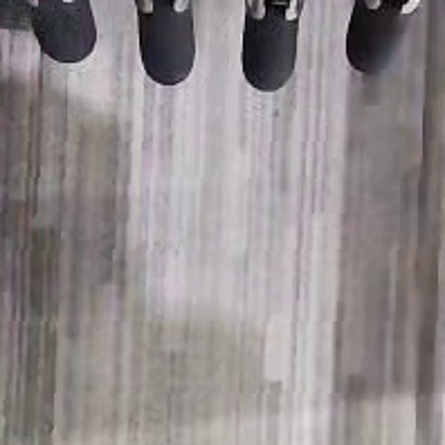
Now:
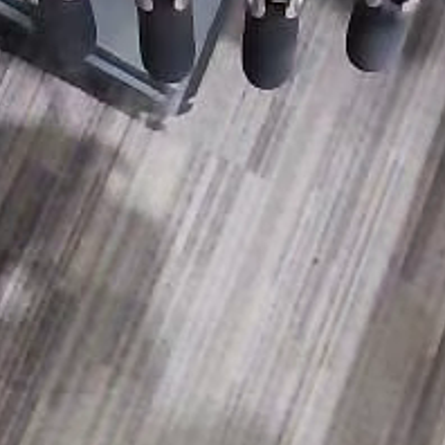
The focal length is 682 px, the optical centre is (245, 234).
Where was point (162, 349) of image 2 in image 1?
[157, 250]
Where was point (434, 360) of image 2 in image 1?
[422, 168]
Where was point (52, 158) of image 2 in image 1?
out of view
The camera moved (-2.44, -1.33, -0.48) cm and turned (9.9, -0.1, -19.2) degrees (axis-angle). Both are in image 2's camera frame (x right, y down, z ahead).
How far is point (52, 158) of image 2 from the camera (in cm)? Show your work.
In image 1: out of view, so can't triangulate
Depth by eye ≈ 61.2 cm
